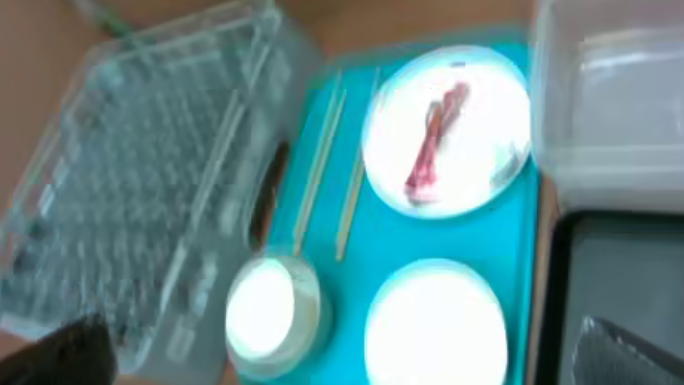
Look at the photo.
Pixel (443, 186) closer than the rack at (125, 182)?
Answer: Yes.
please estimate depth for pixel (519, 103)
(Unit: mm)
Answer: Approx. 467 mm.
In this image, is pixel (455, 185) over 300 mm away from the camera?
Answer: Yes.
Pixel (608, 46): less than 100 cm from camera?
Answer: Yes.
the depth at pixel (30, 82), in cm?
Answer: Approx. 90.8 cm.
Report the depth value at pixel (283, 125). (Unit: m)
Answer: Approx. 0.640 m.
